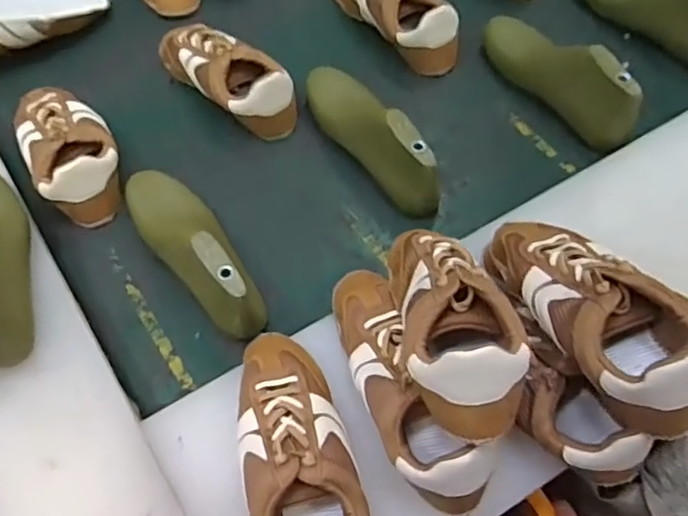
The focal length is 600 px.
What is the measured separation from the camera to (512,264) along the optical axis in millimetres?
544

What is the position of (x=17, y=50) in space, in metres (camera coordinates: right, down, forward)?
(-0.455, -0.283, 0.847)

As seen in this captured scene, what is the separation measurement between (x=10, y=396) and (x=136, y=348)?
13.0 cm

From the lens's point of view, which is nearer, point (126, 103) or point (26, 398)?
point (26, 398)

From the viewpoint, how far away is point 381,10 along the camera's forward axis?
83.2cm

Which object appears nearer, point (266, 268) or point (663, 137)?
point (266, 268)

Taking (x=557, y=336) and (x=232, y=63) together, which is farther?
(x=232, y=63)

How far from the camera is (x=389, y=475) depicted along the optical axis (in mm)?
504

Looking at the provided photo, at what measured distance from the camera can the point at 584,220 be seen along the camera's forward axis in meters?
1.203

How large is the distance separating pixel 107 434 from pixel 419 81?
60.9 centimetres

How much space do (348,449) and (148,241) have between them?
34.6cm

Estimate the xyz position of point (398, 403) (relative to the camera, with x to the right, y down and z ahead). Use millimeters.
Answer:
(44, 120, 479)

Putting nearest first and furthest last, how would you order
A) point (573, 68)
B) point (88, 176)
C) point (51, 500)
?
1. point (51, 500)
2. point (88, 176)
3. point (573, 68)

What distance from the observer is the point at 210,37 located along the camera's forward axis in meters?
0.805

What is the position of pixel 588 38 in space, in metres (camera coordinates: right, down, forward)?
(0.354, -0.314, 0.957)

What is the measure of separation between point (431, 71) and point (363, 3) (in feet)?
0.428

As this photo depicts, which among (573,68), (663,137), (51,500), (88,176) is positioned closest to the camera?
(51,500)

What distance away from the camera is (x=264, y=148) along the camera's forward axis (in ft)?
2.494

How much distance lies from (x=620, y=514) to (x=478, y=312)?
28.6cm

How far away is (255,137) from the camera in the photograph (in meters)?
0.776

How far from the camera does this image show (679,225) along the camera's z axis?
3.495 feet

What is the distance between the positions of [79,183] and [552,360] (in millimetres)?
536

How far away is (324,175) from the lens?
0.736m
